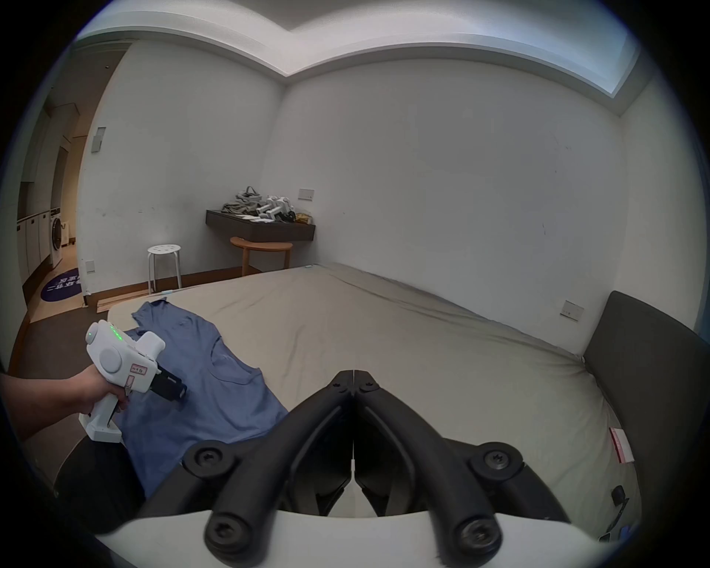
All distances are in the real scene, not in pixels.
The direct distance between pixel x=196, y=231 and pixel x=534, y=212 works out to 2.70 meters.
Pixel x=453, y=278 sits 1.24 meters from the camera.
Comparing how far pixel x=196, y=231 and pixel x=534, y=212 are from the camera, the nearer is pixel x=534, y=212.
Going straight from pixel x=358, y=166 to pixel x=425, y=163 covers 0.51 meters.
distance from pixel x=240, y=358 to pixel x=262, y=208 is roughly 1.40 meters
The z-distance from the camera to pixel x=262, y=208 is 1.53 meters.
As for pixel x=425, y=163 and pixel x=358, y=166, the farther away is pixel x=358, y=166.
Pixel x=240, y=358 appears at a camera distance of 0.48 meters.
